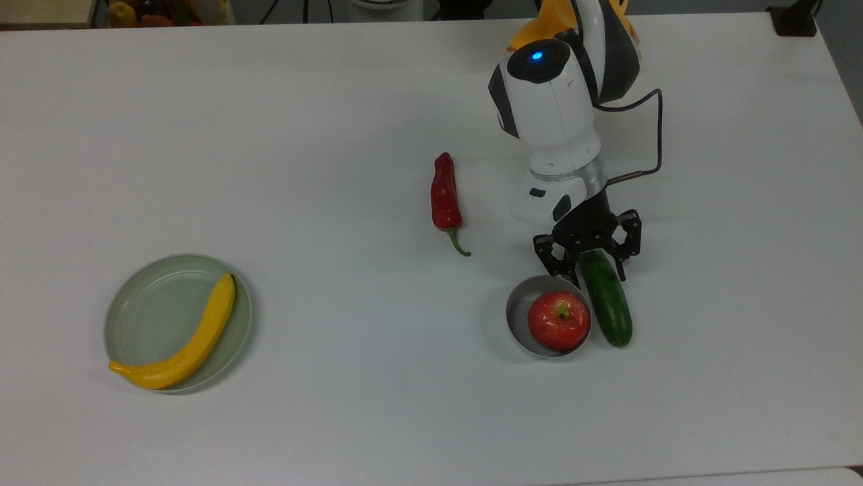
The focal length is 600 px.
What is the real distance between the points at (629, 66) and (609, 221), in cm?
19.3
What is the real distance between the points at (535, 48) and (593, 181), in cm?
16.8
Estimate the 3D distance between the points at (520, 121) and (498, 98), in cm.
6.3
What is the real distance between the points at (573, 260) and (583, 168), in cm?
16.4
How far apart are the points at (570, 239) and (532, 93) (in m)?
0.234
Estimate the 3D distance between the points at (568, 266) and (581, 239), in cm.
4.8
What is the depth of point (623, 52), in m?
0.706
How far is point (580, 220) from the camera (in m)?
0.746
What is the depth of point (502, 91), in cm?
72.0
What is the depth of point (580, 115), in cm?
65.6
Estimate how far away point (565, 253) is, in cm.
83.4
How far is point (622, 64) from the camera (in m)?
0.711
